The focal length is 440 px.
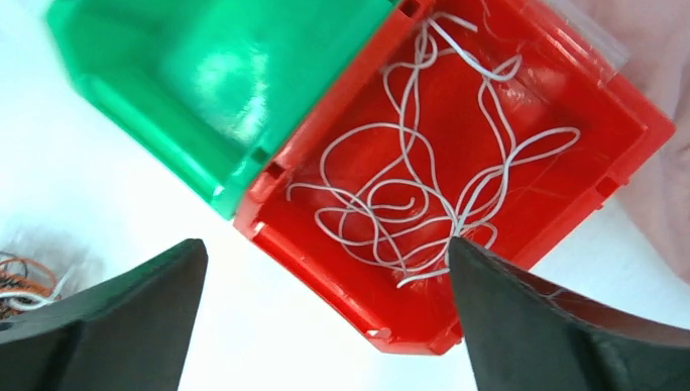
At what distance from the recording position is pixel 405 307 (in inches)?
10.40

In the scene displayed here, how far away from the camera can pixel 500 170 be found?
0.850 feet

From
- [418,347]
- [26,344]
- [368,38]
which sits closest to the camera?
[26,344]

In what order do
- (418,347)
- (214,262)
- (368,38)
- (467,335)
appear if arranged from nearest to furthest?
(467,335)
(368,38)
(418,347)
(214,262)

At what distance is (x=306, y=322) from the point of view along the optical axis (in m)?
0.298

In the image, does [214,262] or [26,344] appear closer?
[26,344]

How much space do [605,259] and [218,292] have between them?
25.1 cm

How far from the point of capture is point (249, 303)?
299 mm

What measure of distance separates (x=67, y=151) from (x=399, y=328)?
0.813 ft

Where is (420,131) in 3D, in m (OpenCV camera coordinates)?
(0.044, -0.038, 0.261)

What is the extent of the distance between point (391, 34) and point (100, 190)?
22.9 centimetres

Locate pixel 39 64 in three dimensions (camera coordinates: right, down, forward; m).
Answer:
(-0.201, -0.087, 0.278)

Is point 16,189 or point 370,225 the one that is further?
point 16,189

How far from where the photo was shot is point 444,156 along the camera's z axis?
0.263m

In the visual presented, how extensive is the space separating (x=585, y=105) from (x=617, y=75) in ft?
0.097

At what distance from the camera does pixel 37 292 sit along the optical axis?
27.5 cm

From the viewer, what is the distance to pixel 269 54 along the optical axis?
26.3cm

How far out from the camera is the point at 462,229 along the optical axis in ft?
0.864

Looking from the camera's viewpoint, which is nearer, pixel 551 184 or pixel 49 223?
pixel 551 184

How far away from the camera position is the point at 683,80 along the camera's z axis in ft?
0.749

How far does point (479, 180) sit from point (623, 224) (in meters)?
0.090

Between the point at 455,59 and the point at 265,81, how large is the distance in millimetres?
113

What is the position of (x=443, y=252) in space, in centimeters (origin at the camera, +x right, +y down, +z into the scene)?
(6.0, 3.5, 26.9)
